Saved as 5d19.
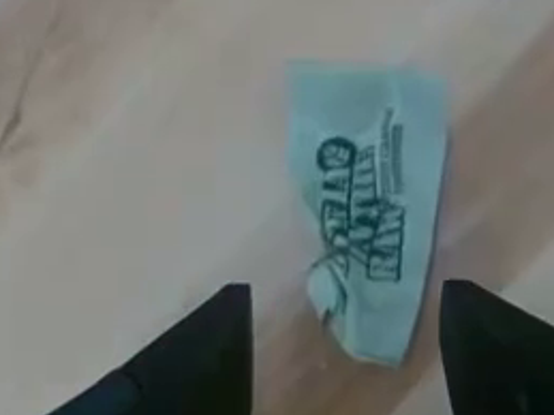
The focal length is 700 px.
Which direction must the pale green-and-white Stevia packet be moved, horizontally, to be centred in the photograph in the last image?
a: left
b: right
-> a
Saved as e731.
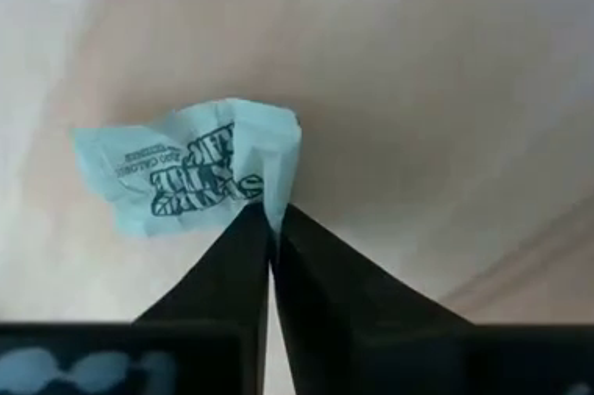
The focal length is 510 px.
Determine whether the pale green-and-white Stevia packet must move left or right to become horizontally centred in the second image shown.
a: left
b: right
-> b
